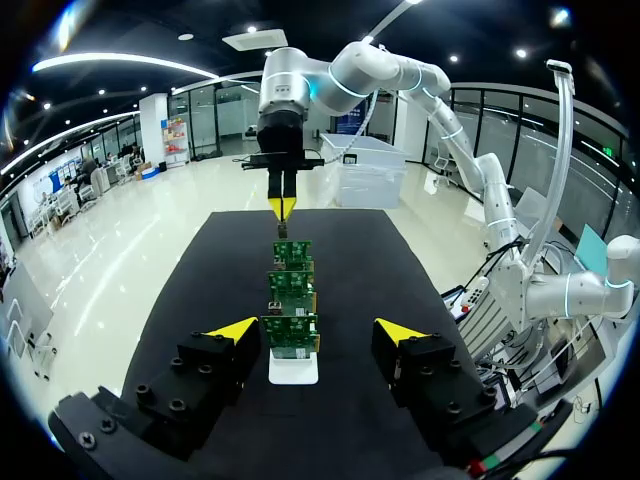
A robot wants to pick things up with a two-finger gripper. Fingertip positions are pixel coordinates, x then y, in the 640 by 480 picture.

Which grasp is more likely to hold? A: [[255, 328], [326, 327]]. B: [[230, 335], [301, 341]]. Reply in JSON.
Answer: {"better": "A", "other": "slips"}

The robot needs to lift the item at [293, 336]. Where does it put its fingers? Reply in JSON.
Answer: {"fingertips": [[255, 331], [322, 317]]}

